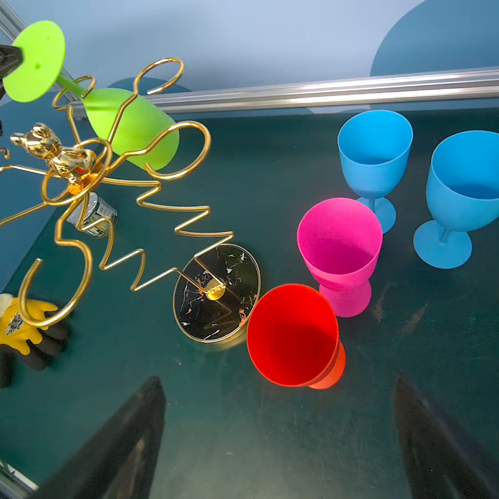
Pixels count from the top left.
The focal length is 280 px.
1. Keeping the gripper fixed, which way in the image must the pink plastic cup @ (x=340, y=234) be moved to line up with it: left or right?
left
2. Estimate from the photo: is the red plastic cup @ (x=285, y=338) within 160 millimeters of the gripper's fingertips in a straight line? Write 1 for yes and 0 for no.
0
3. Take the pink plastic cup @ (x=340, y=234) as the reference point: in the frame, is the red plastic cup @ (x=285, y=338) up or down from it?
down
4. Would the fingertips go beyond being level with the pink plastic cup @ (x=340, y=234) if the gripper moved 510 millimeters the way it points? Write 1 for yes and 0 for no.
1
